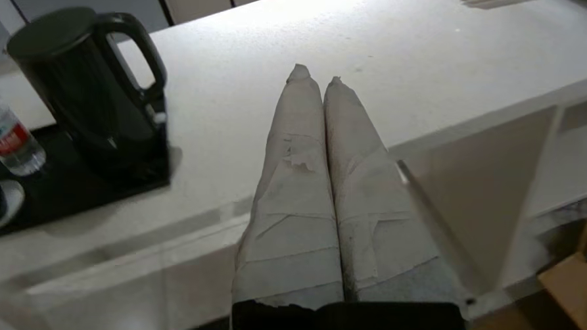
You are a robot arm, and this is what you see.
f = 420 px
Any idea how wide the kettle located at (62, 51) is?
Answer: The physical width of the kettle located at (62, 51) comes out to 18.4 centimetres.
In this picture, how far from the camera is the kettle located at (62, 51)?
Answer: The camera is separated from the kettle located at (62, 51) by 55.9 centimetres.
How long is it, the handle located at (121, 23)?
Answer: At full length, the handle located at (121, 23) measures close to 15.3 centimetres.
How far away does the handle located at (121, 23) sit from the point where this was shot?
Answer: The distance from the camera to the handle located at (121, 23) is 58.6 centimetres.
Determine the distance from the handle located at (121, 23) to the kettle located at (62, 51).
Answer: Between the handle located at (121, 23) and the kettle located at (62, 51), the distance is 8.5 centimetres.
